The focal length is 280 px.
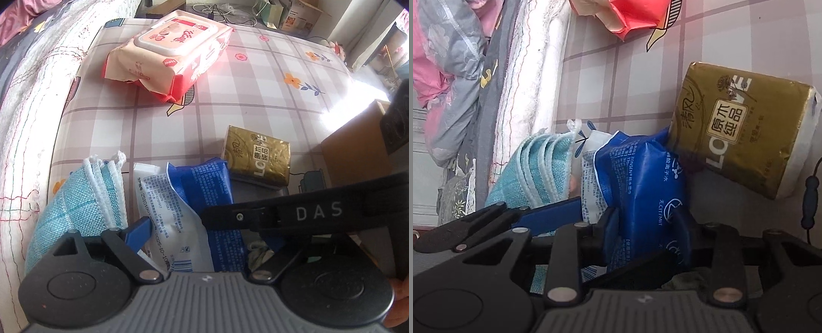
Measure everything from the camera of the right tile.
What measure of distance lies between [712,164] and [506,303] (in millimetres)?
113

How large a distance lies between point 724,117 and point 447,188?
850mm

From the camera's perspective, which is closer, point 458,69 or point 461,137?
point 458,69

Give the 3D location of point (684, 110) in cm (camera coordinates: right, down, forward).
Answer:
(3.7, -3.1, 15.0)

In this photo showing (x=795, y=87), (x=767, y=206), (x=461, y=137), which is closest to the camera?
(x=795, y=87)

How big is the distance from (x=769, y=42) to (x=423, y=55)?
3.755 feet

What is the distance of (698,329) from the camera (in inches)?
1.88

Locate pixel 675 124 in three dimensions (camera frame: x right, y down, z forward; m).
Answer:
(0.032, -0.023, 0.155)

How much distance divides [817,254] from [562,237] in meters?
0.082

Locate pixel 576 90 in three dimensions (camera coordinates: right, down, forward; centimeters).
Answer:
(-4.5, -8.1, 29.2)

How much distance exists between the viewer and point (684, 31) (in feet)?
0.617

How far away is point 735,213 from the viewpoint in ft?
0.500

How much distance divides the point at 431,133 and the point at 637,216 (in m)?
1.123

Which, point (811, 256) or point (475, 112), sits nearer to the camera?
point (811, 256)

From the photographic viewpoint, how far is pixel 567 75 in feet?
0.997

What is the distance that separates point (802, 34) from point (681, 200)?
116 millimetres

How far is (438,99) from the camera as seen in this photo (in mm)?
1024

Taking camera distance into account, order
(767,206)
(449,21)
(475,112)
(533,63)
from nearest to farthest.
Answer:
(767,206) → (533,63) → (449,21) → (475,112)

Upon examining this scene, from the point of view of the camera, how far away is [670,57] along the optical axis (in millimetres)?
198

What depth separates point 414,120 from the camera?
2.097 m

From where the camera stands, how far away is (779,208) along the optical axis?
0.131 meters

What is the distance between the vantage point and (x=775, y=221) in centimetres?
13.2

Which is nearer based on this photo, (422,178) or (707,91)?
(707,91)
